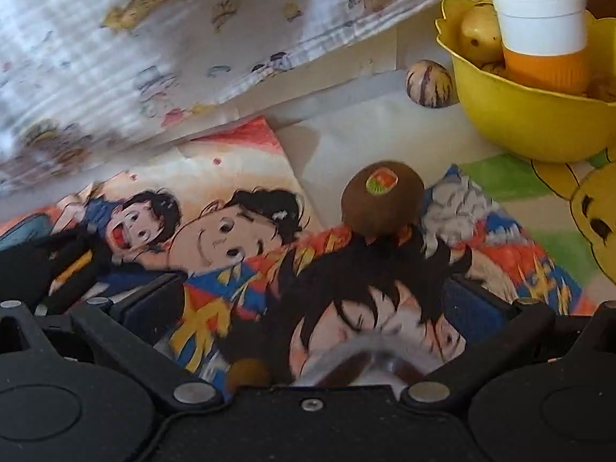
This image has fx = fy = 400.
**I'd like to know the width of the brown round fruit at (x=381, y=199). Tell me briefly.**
It's about 57 millimeters across.

